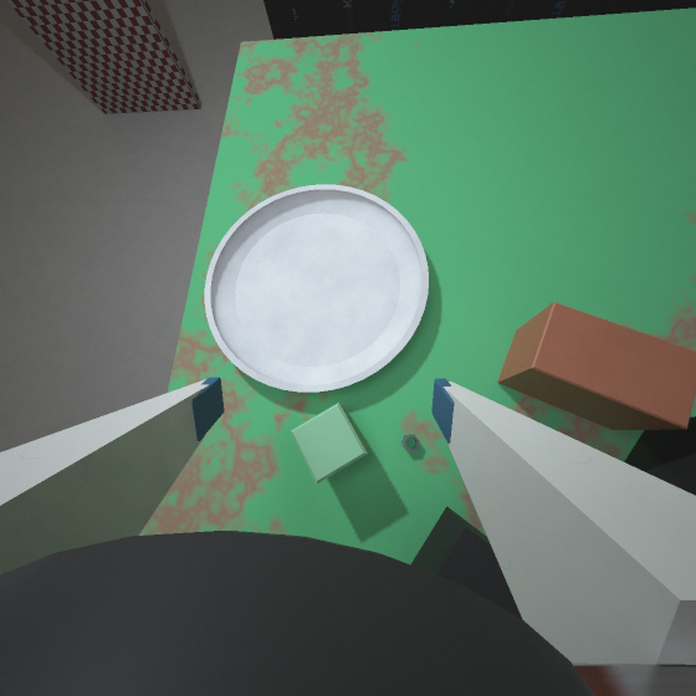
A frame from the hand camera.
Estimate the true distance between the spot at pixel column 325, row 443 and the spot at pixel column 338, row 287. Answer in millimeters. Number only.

111

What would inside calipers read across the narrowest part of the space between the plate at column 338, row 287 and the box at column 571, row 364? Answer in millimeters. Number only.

60

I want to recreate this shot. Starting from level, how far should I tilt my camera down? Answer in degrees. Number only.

74

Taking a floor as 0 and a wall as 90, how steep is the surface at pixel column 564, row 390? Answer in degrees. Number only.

90

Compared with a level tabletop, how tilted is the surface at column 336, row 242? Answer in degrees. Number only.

0

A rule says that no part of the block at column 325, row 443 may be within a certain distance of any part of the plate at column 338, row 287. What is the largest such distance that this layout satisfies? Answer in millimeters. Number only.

11

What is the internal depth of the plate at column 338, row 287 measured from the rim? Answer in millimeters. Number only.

9

